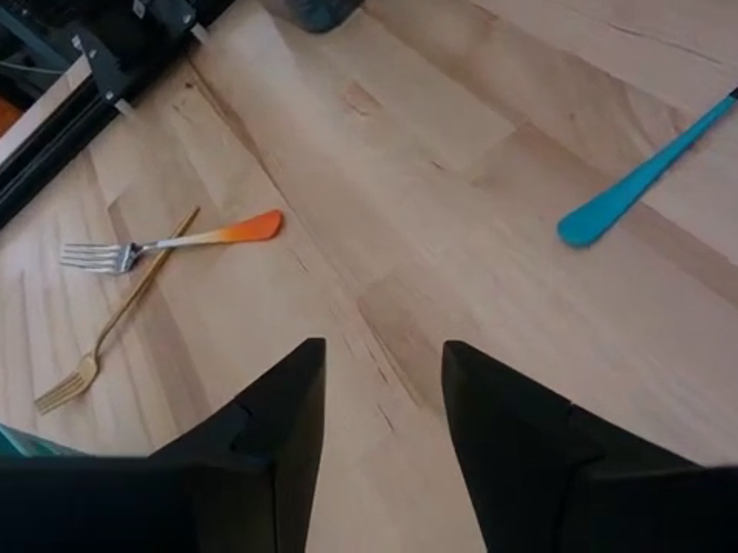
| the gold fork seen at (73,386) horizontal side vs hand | Left |
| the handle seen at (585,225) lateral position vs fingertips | 4.1 in to the right |
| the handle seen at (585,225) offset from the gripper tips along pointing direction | 5.3 in |
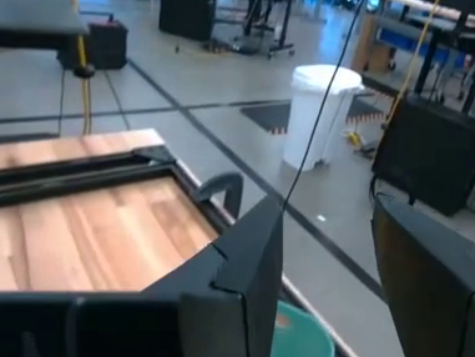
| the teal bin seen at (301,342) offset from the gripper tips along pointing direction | 8.3 in |
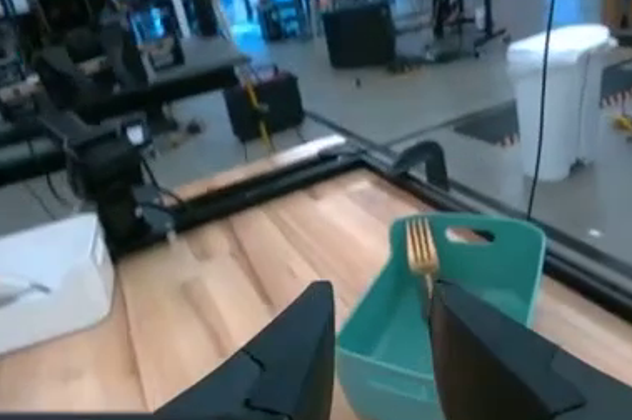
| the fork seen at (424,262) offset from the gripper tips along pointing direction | 13.9 in |
